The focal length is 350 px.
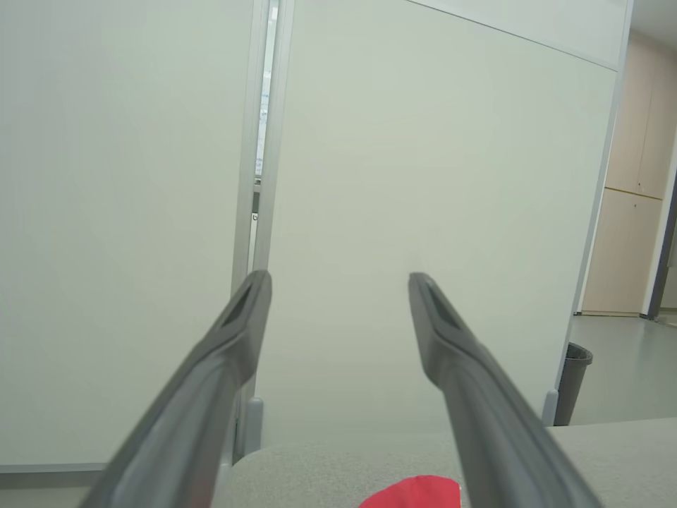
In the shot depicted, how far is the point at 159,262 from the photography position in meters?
0.757

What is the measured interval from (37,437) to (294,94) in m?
0.977

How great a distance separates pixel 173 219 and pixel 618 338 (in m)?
3.134

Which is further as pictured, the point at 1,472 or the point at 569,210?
the point at 569,210

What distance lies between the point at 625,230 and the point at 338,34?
3.388 meters

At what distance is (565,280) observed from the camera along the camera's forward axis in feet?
3.590

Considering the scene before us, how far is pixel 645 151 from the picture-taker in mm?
2986

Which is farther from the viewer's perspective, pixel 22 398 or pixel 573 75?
pixel 573 75

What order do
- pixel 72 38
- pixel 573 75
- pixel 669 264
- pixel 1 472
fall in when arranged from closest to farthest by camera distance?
pixel 72 38 < pixel 1 472 < pixel 573 75 < pixel 669 264

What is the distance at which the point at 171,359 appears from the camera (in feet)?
2.613

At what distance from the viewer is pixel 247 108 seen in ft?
2.513

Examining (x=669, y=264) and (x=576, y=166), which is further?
(x=669, y=264)

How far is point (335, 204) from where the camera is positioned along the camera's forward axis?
2.797 ft

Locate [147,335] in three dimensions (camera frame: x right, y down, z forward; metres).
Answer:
(-0.438, 0.187, 0.773)

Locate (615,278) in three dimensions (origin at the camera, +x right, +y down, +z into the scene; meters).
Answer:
(2.452, 0.216, 3.095)

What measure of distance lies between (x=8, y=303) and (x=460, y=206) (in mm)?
1083

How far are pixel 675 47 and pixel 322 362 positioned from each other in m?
4.179

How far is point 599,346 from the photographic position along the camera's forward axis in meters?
2.359

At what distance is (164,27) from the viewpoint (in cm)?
69.2

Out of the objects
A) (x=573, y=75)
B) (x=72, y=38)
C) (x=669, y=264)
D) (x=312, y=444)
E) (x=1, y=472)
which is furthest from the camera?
(x=669, y=264)

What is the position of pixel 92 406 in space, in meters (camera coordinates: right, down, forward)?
(-0.564, 0.349, 0.759)

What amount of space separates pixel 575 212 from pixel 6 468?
165.3 cm

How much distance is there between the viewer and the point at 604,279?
10.029ft
